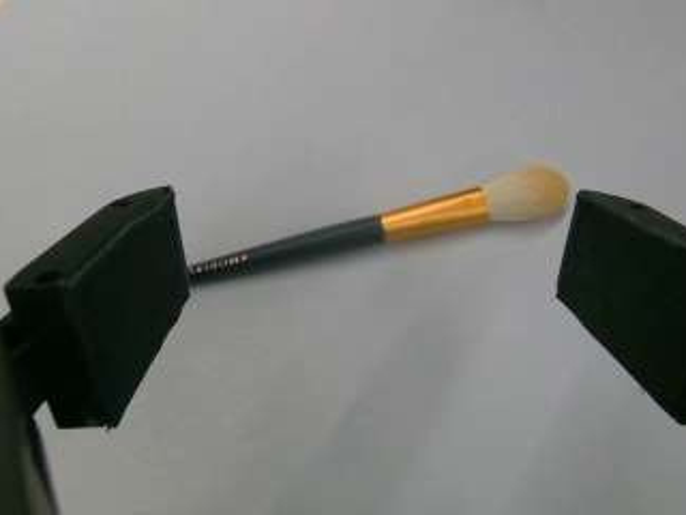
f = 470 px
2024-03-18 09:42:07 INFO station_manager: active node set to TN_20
Looking at this photo, would you say the spot at pixel (669,89) is nearer to the camera than the spot at pixel (659,436)? Return a boolean.

false

Can you tell how far the brush at (365,228) is from the camera? [cm]

20.1cm

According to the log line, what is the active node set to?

The active node is set to TN_20.

Distance from the spot at pixel (669,89) to the brush at (365,228)? [cm]

17.2cm

Report the point-to-point distance between the spot at pixel (659,436) and the spot at pixel (28,22). [cm]

42.2cm

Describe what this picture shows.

A makeup brush with pale bristles lies on a plain grey surface, with the two black fingers of a gripper on either side.

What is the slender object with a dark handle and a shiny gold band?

It is a makeup brush.

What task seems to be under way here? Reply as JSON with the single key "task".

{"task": "positioning a gripper to pick up a makeup brush"}

